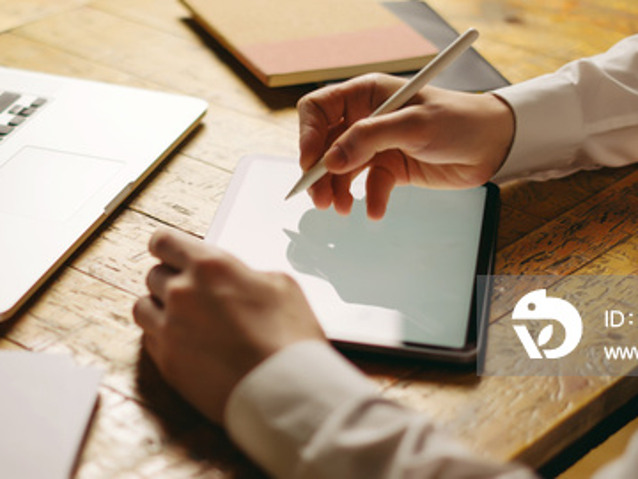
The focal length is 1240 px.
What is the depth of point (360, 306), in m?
0.692
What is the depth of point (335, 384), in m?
0.609
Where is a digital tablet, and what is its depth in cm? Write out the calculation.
Pixel: (373, 259)
Endpoints: (220, 206), (486, 298)
Size in the image = √((486 − 220)² + (298 − 206)²) = 281 px
Actual size ≈ 16.6 cm
Depth = focal length × actual size / size in the image = 1240 × 16.6 / 281 = 73.3 cm
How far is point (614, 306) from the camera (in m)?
0.706
